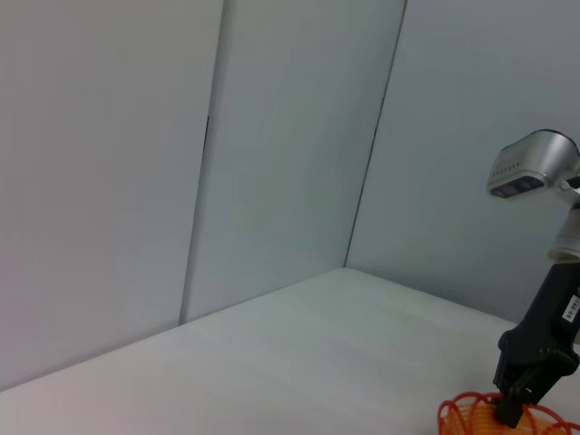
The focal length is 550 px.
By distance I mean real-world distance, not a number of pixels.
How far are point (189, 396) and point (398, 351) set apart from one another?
0.264 metres

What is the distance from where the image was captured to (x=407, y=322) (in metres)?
0.722

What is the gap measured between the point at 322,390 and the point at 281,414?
63mm

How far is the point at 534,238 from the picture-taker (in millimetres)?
800

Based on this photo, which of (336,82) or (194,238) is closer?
(194,238)

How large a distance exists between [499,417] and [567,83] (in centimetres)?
53.1

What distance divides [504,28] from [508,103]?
4.25 inches

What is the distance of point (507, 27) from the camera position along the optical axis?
0.799 meters

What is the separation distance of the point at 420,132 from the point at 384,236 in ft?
0.579

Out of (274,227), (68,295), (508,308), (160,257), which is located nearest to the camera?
(68,295)

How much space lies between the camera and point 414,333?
69.0cm

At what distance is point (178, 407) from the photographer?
0.441 metres

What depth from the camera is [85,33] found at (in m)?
0.406

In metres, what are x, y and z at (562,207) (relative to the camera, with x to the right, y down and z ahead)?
(0.390, -0.017, 0.782)

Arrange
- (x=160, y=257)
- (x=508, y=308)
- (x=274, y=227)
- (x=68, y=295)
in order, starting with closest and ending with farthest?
(x=68, y=295)
(x=160, y=257)
(x=274, y=227)
(x=508, y=308)

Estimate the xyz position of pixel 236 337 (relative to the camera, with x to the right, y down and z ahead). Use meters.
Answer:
(-0.050, 0.125, 0.585)

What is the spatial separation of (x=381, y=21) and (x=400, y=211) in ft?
0.960

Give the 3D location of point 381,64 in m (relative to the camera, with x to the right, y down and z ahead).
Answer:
(0.151, -0.240, 0.857)

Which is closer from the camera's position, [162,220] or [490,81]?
[162,220]

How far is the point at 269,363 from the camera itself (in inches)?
21.25

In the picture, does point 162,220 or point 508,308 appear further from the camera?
point 508,308

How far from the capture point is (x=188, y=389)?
18.47 inches

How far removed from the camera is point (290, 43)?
2.066 feet
